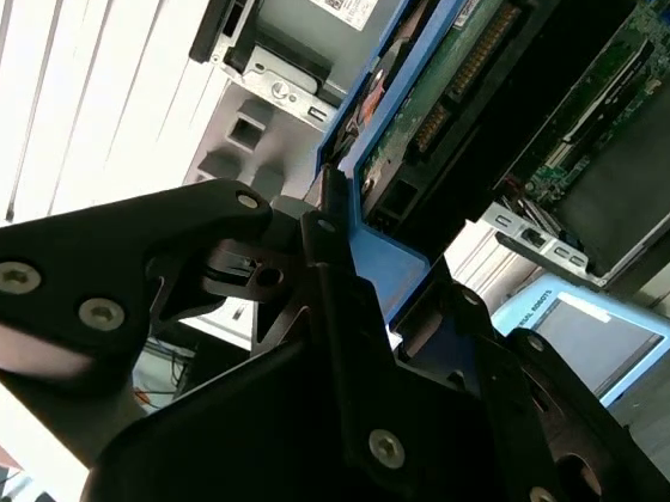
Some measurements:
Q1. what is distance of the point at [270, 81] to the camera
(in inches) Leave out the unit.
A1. 11.3

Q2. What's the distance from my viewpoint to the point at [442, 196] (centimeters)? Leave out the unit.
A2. 13.4

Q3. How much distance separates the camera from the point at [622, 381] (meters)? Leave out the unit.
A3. 0.605

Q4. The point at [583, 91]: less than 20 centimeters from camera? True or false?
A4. False

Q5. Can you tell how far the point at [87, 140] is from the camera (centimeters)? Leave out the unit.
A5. 48.3

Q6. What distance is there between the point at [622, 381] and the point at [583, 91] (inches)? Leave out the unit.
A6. 16.2

